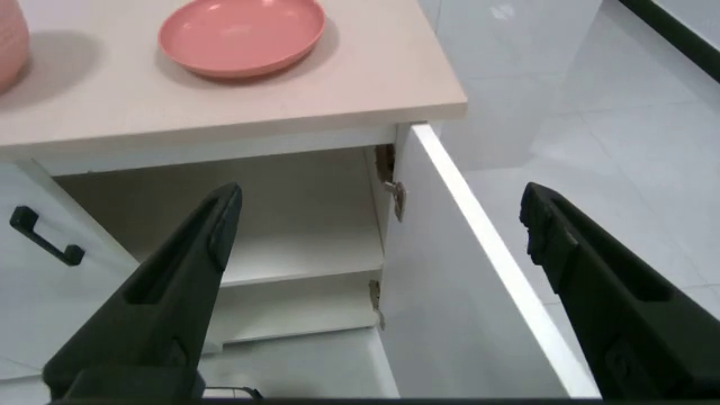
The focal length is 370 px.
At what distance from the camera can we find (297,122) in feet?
1.03

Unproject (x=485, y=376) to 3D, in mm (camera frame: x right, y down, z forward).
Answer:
(109, 146, 309)

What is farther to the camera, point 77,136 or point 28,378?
point 28,378

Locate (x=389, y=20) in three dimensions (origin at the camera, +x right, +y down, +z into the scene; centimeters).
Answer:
(3.7, -20.6, 41.0)

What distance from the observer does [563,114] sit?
1.47 metres

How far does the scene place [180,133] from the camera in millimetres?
305

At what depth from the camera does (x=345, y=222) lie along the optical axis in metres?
0.68

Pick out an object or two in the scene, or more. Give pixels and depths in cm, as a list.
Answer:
- swung-out cabinet door (484, 259): 25.9 cm

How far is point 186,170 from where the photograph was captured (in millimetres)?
752

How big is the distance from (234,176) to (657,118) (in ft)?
5.38

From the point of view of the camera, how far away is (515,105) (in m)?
1.11

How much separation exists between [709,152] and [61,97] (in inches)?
73.29

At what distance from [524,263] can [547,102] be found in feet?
1.64

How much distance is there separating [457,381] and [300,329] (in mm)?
518

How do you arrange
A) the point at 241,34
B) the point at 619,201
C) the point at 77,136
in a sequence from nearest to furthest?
the point at 77,136 < the point at 241,34 < the point at 619,201

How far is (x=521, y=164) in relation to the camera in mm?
1332

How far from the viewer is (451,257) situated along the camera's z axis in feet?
1.02

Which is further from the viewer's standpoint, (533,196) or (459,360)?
(459,360)
